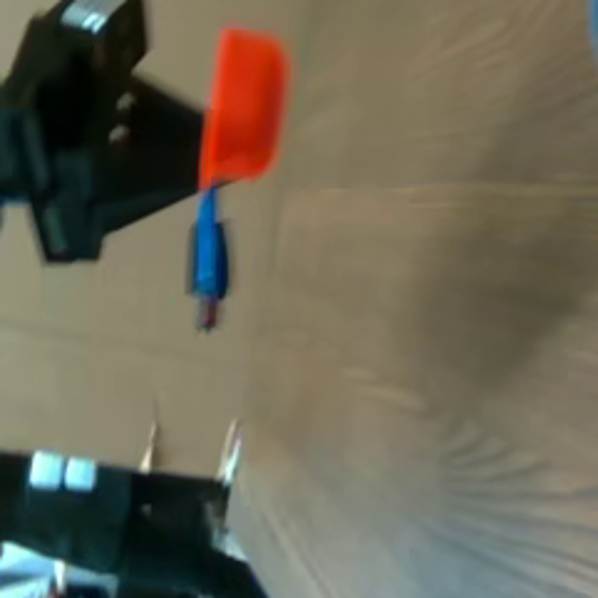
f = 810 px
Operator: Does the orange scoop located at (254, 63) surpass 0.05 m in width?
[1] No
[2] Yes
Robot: 1
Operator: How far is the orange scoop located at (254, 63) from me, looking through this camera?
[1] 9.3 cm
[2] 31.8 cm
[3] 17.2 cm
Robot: 2
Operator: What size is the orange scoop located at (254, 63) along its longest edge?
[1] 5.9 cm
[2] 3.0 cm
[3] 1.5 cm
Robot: 1
